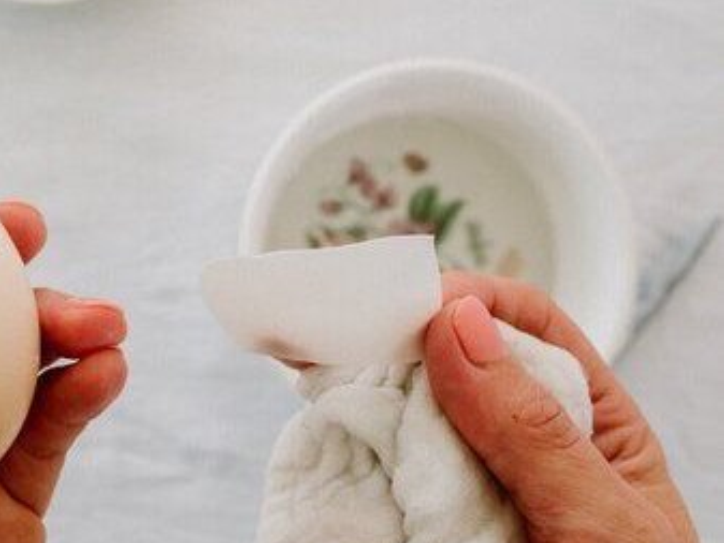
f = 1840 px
Query: Quick question, how long is the white paper scrap at x=329, y=301? (in meters) Reply in plain English.
Result: The span of the white paper scrap at x=329, y=301 along its longest direction is 0.042 metres.
